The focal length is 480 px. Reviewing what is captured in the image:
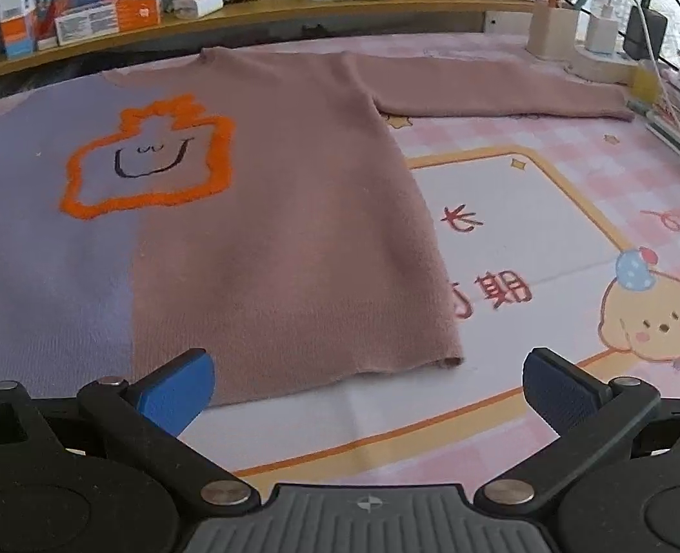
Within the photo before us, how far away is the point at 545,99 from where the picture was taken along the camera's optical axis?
42.1 cm

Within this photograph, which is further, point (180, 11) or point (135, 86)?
point (180, 11)

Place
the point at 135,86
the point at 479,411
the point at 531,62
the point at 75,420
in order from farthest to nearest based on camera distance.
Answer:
the point at 531,62
the point at 135,86
the point at 479,411
the point at 75,420

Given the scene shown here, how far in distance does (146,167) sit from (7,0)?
1.329 feet

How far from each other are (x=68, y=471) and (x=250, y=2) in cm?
66.1

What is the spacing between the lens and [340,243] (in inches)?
10.82

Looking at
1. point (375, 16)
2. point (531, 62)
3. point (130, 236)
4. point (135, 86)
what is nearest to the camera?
point (130, 236)

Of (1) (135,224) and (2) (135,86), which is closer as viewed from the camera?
(1) (135,224)

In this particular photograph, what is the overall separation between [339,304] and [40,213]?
233 millimetres

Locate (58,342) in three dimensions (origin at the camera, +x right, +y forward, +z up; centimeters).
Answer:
(-14.9, 22.3, -3.7)

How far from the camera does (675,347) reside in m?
0.221

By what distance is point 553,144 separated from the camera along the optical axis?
371 millimetres

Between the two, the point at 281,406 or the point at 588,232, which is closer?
the point at 281,406

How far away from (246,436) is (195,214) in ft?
0.508

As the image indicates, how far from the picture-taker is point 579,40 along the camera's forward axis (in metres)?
0.515

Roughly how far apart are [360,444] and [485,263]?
133mm

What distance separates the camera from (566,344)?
22.9cm

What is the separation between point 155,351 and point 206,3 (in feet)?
1.627

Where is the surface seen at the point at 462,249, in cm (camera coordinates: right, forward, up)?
(7.3, 28.1, 1.6)

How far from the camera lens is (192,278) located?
0.256 meters

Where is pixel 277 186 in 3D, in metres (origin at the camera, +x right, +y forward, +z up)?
(-0.042, 0.315, 0.059)

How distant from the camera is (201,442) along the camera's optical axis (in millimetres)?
196

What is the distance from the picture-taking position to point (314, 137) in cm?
36.0
